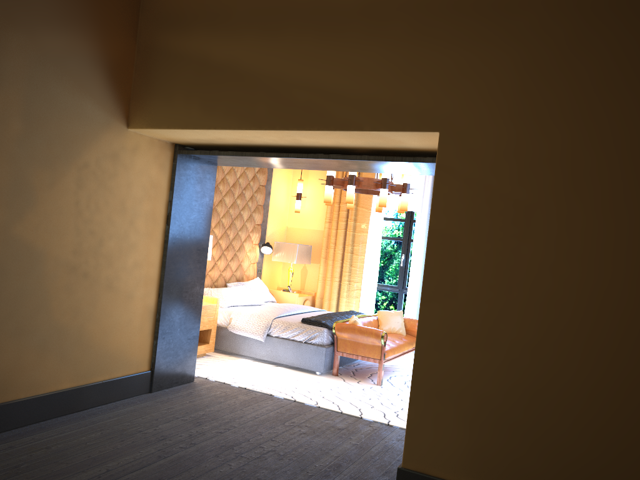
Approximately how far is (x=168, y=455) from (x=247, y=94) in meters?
2.48

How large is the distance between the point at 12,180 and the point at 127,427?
1874mm

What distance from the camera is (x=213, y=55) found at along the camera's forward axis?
13.2 ft

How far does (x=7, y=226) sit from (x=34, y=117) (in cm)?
74

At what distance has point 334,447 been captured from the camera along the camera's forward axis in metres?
4.05

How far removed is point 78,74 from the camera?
3906 millimetres

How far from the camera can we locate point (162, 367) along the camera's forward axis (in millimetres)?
4966

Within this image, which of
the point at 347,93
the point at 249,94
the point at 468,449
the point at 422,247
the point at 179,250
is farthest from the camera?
the point at 422,247

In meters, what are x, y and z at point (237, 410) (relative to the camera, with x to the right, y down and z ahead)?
(-0.69, 1.34, 4.65)

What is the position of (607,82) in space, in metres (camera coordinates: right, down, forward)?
(1.51, -0.89, 2.90)

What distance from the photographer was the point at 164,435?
12.9 feet

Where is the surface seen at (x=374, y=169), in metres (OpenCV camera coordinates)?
(0.44, -0.66, 4.47)

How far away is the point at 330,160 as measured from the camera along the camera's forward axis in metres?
4.26

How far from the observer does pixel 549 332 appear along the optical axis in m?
2.98

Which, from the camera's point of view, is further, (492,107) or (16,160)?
(16,160)

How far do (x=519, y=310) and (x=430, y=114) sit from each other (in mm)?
1253

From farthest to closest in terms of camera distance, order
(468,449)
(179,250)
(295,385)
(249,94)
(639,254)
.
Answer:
(295,385) > (179,250) > (249,94) > (468,449) > (639,254)

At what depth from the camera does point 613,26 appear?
2896 mm

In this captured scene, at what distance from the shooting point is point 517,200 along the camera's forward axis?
3073 mm

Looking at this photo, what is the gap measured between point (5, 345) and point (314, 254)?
5724 mm

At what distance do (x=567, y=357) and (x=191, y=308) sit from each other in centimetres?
342

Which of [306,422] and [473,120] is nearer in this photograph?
[473,120]

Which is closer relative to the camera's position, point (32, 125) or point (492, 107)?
point (492, 107)
